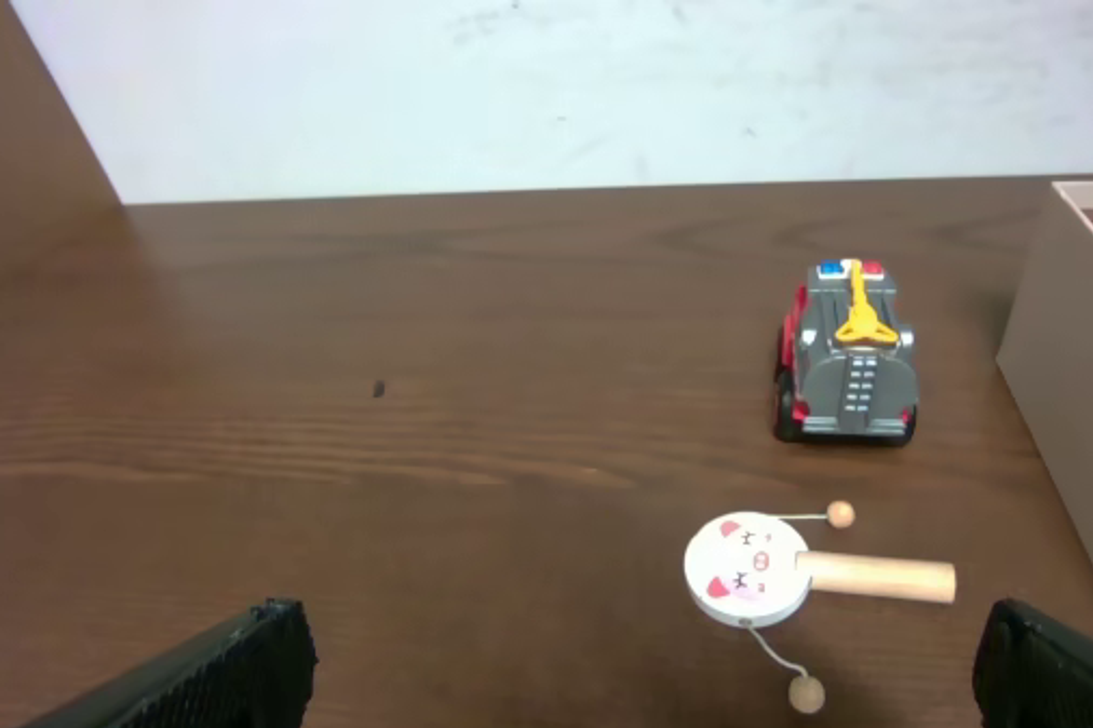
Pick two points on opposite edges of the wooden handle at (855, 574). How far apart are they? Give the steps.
Physical size ~ 5.9 cm
Opposite edges: (797, 570), (956, 583)
Apparent size = sqrt((956 - 797)**2 + (583 - 570)**2) = 160 px
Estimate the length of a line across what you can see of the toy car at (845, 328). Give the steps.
Physical size ~ 8.3 cm
Opposite edges: (845, 260), (845, 435)
Apparent size = 435 - 260 = 175 px
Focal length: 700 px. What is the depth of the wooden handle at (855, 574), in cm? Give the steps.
Depth = focal length * physical size / apparent size = 700 * 5.9 / 160 = 25.8 cm
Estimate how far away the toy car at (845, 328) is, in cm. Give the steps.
Depth = focal length * physical size / apparent size = 700 * 8.3 / 175 = 33.2 cm
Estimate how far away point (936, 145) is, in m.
0.570
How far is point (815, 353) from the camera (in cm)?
30.9
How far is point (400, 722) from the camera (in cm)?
25.0
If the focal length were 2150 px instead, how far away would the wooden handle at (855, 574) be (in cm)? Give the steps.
Depth = focal length * physical size / apparent size = 2150 * 5.9 / 160 = 79.3 cm
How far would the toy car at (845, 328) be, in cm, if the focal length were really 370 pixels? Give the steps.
Depth = focal length * physical size / apparent size = 370 * 8.3 / 175 = 17.5 cm
